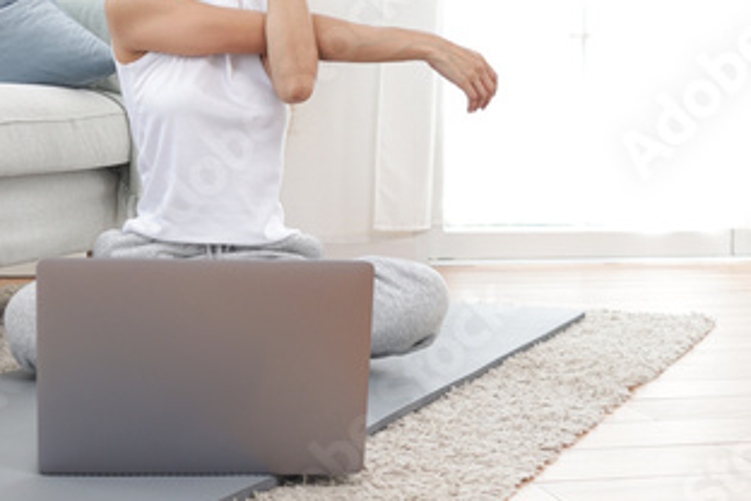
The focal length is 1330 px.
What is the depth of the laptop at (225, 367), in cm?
140.5
